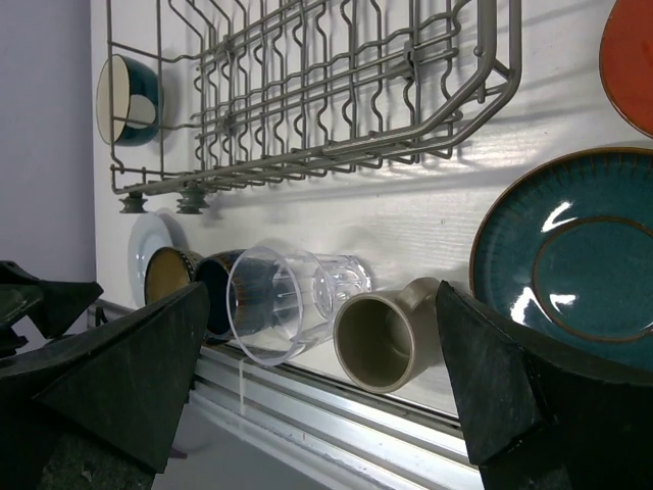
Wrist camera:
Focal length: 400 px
Looking at the gripper, you'd find the teal bowl @ (561, 262) off to the right in this shot.
Judged by distance to the camera, the dish rack @ (309, 89) versus the teal bowl @ (561, 262) is farther.
Along the image's vertical axis, the dish rack @ (309, 89) is displaced from the teal bowl @ (561, 262) in this direction: up.
The sideways direction that takes the gripper toward the dish rack @ (309, 89) is left.
